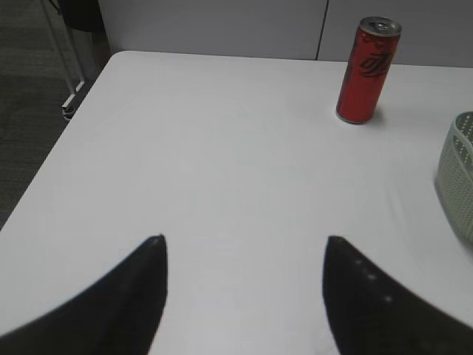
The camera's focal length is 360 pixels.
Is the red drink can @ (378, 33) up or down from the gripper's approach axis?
It's up.
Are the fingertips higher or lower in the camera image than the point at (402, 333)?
The fingertips are higher in the camera image.
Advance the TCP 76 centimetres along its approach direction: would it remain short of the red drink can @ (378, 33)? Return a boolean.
False
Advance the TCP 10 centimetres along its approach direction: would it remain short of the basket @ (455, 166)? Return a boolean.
True
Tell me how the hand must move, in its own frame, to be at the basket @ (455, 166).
Shift 23.0 centimetres right, 6.8 centimetres down and 26.6 centimetres forward.
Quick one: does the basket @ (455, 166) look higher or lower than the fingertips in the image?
The basket @ (455, 166) is higher in the image.
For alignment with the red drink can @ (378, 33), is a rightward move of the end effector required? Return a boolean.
True
